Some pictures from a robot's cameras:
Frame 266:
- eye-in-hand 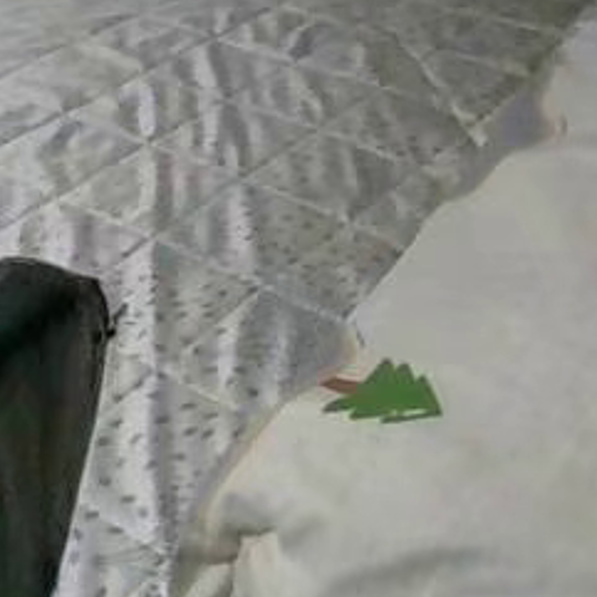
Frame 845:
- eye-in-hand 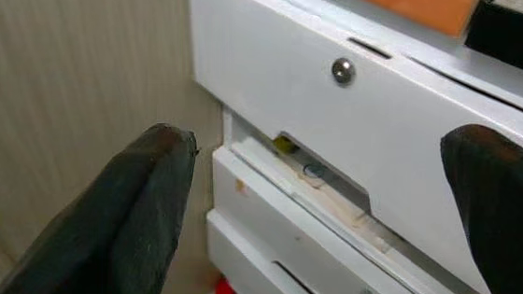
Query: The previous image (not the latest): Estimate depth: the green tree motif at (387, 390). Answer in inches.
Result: 16.4
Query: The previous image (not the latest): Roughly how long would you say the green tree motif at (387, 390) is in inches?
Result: 1.9
